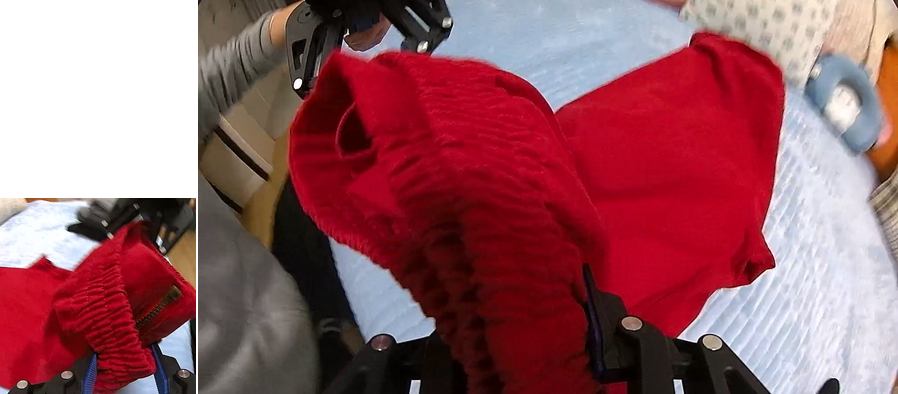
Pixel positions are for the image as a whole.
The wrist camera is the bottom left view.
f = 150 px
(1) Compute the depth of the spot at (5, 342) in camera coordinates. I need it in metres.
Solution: 0.252 m
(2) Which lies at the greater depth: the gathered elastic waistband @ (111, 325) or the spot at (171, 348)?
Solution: the spot at (171, 348)
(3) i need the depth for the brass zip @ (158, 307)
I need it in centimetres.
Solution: 9.3 cm
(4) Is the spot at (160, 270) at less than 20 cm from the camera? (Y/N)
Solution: Y
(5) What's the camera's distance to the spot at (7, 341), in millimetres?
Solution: 253 mm
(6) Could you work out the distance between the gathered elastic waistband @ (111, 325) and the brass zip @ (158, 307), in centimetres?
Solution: 3.3 cm
